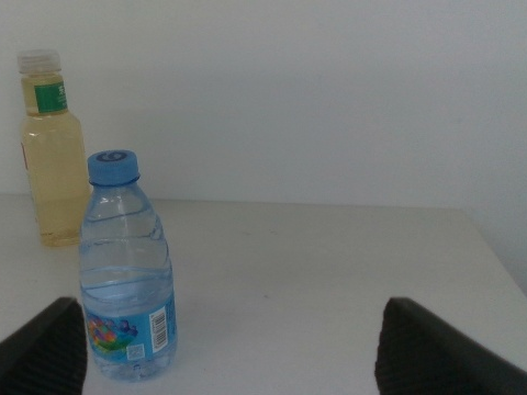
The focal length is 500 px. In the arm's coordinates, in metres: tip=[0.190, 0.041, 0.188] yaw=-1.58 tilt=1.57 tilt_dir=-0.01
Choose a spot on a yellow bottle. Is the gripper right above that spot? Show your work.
Yellow bottle: pixel (52, 148)
Going straight down, the gripper lands: below the image
Gap right in the image ≈ -0.167 m
Gap up in the image ≈ 0.392 m
Image right, in the arm's axes = (cos(yaw), sin(yaw)) = (cos(-1.58), sin(-1.58)) = (-0.009, -1.000)
Image up, in the arm's axes = (-sin(yaw), cos(yaw)) = (1.000, -0.009)
Move = gap right × image right + gap up × image up = -0.167 × (-0.009, -1.000) + 0.392 × (1.000, -0.009) = (0.394, 0.163) m
New position = tip + move = (0.190, 0.041) + (0.394, 0.163) = (0.584, 0.204) m
Length of the move = √(0.394² + 0.163²) = 0.426 m
Lined up (within 0.02 m)? 0.426 ≥ 0.02, so no
